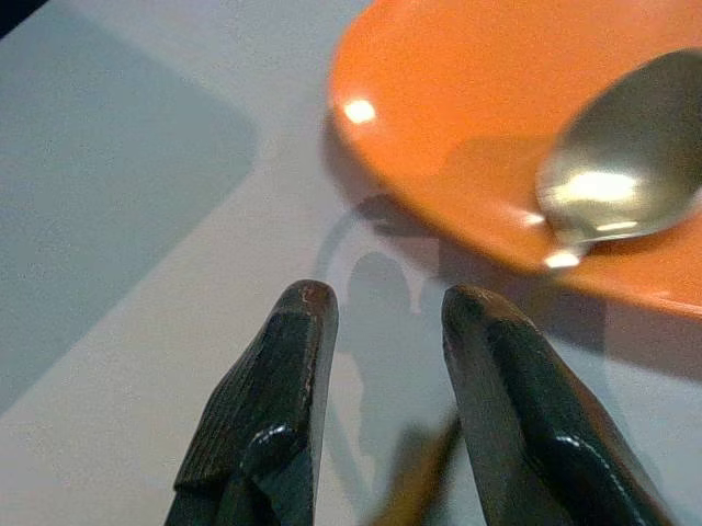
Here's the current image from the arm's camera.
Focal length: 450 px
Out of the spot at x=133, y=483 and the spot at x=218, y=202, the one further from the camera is the spot at x=218, y=202.
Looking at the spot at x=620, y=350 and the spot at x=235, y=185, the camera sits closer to the spot at x=620, y=350.
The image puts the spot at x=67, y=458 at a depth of 0.16 m.
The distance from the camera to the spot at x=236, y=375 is 0.07 m.
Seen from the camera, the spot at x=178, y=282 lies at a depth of 0.18 m.
